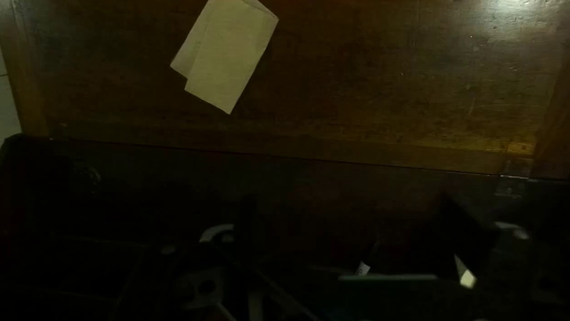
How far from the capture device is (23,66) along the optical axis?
0.605m

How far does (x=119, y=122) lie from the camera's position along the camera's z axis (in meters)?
0.613

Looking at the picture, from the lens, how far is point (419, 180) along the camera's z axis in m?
0.548

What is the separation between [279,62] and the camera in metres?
0.518

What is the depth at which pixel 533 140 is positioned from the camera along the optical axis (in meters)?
0.492

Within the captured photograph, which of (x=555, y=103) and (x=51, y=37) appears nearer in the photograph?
(x=555, y=103)

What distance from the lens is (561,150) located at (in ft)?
1.610

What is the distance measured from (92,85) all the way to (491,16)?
0.635 meters

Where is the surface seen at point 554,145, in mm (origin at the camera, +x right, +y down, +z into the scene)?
(399, -22, 489)

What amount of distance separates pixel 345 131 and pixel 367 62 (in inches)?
4.42

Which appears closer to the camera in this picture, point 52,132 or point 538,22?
point 538,22

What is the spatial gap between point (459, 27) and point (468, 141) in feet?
0.552

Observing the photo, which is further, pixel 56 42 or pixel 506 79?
pixel 56 42

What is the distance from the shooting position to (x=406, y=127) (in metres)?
0.520

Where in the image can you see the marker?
[364,268]

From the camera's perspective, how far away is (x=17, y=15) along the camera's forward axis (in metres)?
0.568

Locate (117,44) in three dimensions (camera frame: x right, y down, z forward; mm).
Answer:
(-277, -191, 555)

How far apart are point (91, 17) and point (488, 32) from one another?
59.9 centimetres
